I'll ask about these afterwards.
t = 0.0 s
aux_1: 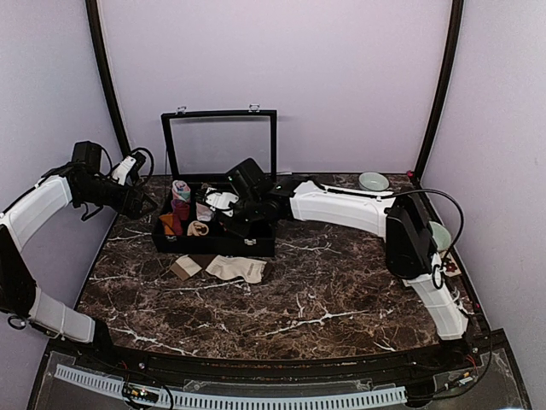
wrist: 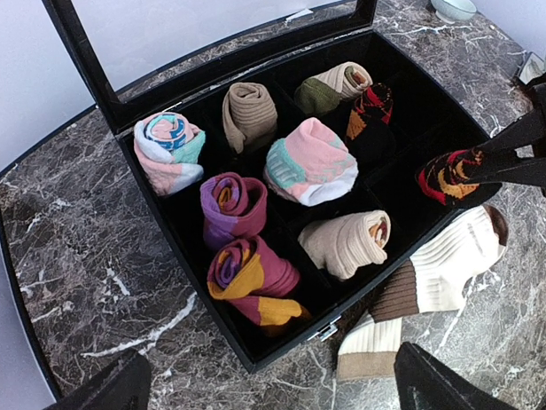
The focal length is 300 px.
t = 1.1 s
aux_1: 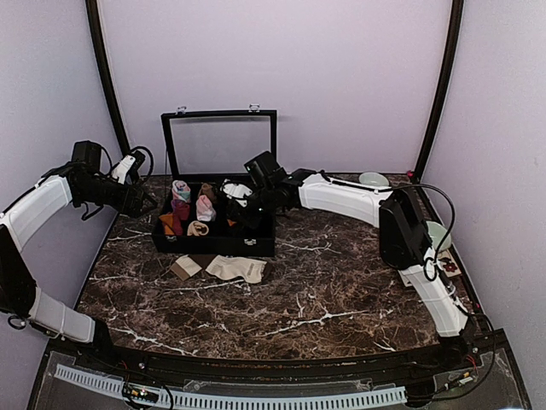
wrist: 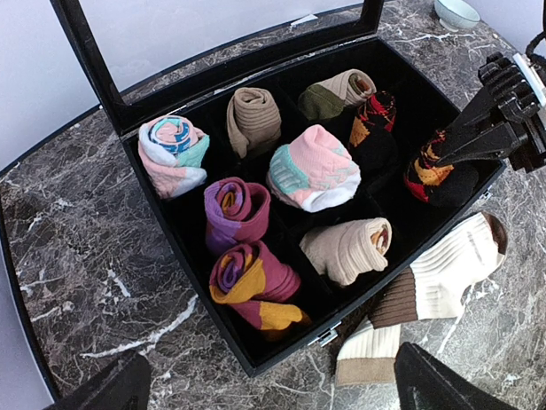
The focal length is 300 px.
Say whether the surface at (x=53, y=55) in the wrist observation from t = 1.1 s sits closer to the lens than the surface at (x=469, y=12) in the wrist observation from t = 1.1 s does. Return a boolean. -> True
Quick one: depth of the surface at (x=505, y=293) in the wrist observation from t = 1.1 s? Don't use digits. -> Twelve inches
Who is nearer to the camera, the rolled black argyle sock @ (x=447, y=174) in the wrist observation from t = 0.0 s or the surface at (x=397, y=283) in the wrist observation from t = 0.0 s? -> The rolled black argyle sock @ (x=447, y=174) in the wrist observation from t = 0.0 s
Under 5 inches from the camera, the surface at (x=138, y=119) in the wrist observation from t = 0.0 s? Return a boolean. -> False
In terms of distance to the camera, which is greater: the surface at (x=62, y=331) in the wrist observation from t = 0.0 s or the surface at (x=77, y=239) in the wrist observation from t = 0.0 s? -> The surface at (x=77, y=239) in the wrist observation from t = 0.0 s
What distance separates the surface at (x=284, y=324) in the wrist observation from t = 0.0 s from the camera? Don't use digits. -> Nine inches
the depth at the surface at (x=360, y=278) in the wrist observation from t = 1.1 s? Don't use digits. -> Nine inches
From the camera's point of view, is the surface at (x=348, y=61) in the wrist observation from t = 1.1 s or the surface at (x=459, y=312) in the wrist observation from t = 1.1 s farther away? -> The surface at (x=348, y=61) in the wrist observation from t = 1.1 s
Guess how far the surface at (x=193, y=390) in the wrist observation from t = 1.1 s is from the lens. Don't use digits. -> Ten inches
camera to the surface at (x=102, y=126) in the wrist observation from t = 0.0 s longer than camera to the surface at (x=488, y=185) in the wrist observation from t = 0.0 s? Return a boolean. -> True
